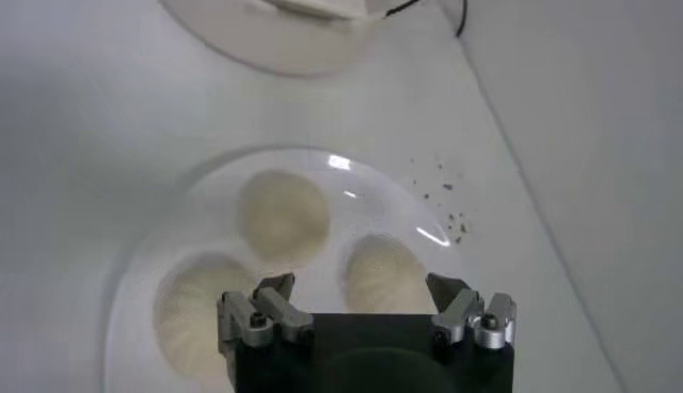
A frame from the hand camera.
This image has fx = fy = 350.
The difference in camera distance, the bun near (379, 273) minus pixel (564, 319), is -3.1 inches.
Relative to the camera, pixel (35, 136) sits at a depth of 11.2 inches.
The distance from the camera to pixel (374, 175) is 14.6 inches.
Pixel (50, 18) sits 13.0 inches from the camera.
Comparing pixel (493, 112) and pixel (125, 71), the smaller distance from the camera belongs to pixel (125, 71).
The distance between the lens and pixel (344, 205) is 14.1 inches.
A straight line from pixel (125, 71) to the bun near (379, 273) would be 12.5 inches long.
